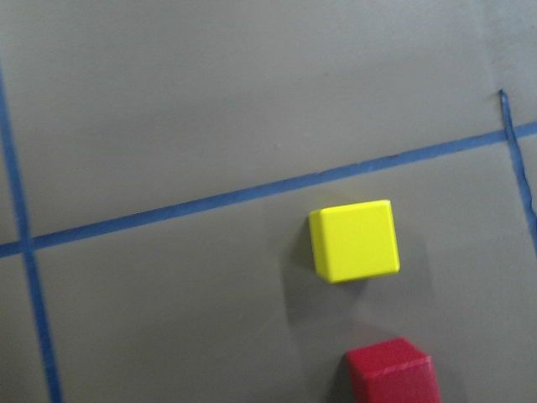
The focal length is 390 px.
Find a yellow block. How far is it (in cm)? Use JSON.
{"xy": [353, 235], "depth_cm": 26.6}
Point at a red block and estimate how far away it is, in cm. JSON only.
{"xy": [390, 371], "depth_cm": 26.3}
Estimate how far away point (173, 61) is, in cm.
31.6
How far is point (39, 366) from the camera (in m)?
0.296
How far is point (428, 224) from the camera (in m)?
0.320
